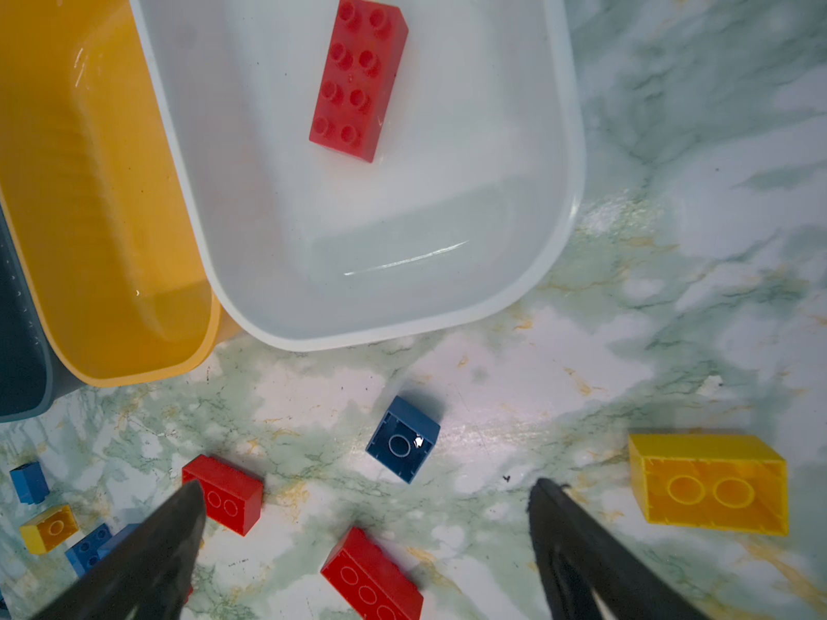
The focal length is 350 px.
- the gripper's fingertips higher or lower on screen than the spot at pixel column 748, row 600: higher
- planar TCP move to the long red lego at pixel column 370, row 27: 0.6 cm right and 12.2 cm up
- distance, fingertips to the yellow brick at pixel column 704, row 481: 16.2 cm
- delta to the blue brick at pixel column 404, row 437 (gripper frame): 2.6 cm right, 6.7 cm down and 8.3 cm forward
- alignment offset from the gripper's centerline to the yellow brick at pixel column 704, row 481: 15.1 cm right and 4.7 cm down
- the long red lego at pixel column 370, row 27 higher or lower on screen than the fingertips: higher
